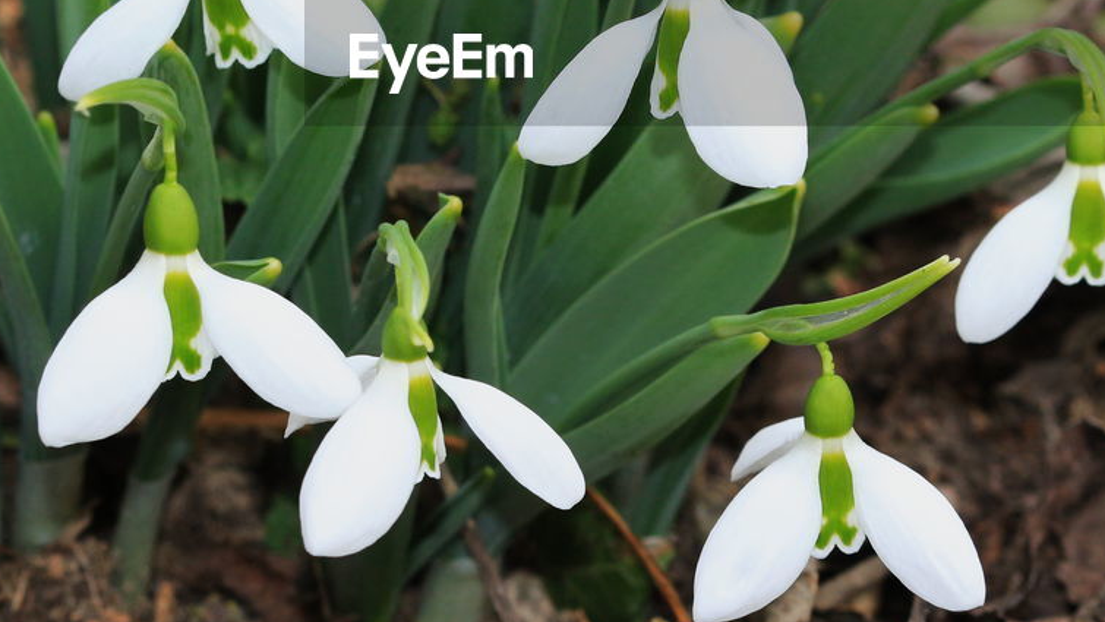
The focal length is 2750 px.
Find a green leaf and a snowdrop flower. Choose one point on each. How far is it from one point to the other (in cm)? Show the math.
Green leaf: at (657, 299), depth: about 38.8 cm
Snowdrop flower: at (182, 335), depth: about 34.2 cm
Difference across the image: about 6.1 cm
Depth difference = 38.8 - 34.2 = 4.6 cm
Total distance = sqrt(difference across the image^2 + depth difference^2) = sqrt(6.1^2 + 4.6^2) = 7.6 cm
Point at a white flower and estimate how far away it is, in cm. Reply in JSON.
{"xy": [231, 10], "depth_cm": 36.1}
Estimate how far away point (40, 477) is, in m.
0.414
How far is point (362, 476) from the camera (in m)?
0.334
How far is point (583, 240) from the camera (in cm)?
39.6
